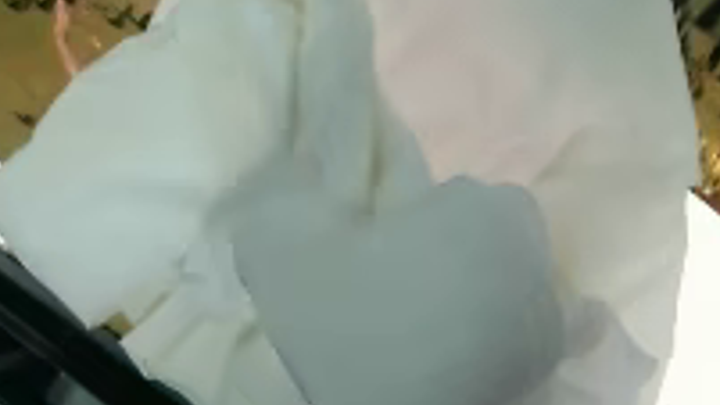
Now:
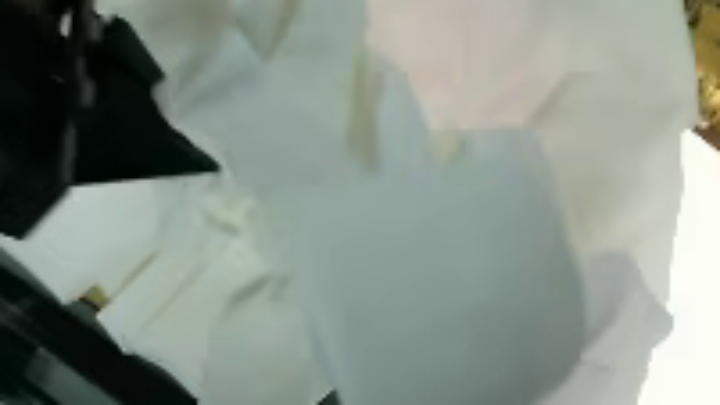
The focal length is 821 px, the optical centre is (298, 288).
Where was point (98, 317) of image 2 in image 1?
[122, 344]
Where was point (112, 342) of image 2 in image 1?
[135, 368]
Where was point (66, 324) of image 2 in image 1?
[87, 349]
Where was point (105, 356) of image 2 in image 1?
[124, 381]
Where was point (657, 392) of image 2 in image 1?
out of view
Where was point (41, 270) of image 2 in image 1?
[67, 296]
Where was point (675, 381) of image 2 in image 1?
out of view
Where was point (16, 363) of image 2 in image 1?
[36, 385]
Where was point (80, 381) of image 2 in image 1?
out of view
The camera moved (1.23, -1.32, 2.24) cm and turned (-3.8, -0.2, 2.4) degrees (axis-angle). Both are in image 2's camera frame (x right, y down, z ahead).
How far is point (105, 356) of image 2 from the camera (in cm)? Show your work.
Same point in image 1: (124, 381)
Lens distortion: small
With the camera's turn undone = (124, 381) rotated by (3.8, 0.2, -2.4) degrees = (131, 333)
Disparity in x = 131 - 105 = 26 px
Pixels from centre = 131 - 298 = -167 px
Depth = (focal length * move right - pixels from centre * move ahead) / disparity = (821 * 1.23 - (-167) * 2.24) / 26 = (1009.83 - (-374.08)) / 26 = 1383.91 / 26 = 53.2 cm
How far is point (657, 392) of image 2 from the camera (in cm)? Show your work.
Same point in image 1: out of view, so can't triangulate
Depth by eye ≈ 44.2 cm
